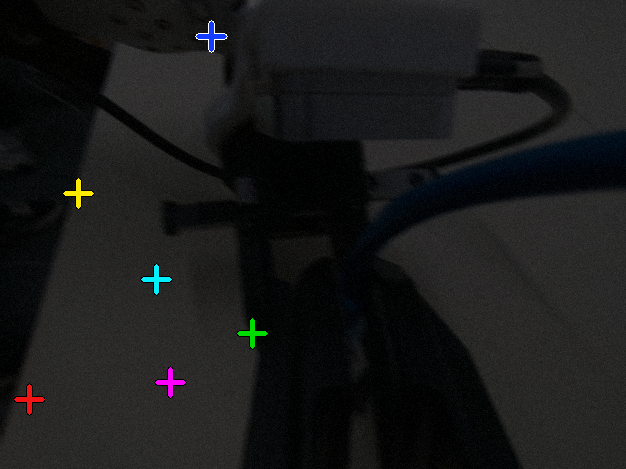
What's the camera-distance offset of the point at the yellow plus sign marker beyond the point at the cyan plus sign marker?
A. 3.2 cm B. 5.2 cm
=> A. 3.2 cm
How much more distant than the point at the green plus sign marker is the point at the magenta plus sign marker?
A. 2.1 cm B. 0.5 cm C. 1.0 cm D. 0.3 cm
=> A. 2.1 cm
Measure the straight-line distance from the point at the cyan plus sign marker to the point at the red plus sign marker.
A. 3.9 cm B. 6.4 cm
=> B. 6.4 cm
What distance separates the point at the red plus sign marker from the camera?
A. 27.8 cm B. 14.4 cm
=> B. 14.4 cm
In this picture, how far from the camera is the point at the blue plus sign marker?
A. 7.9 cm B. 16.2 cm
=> B. 16.2 cm
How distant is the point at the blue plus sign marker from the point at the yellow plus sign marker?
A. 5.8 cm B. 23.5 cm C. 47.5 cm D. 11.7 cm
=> D. 11.7 cm
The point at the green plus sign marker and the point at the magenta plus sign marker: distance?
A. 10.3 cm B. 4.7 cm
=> B. 4.7 cm
